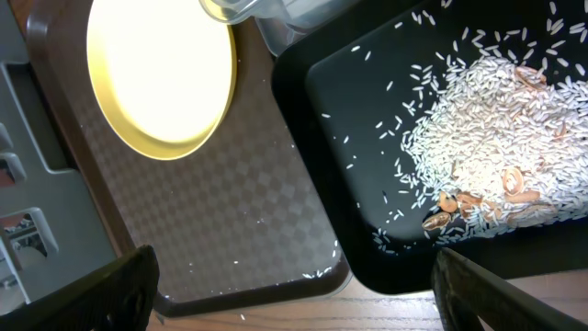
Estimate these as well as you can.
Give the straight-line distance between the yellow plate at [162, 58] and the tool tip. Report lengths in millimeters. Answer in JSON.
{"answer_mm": 277}
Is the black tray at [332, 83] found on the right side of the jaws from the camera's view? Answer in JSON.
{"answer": true}
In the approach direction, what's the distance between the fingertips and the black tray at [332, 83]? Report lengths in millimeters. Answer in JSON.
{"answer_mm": 167}
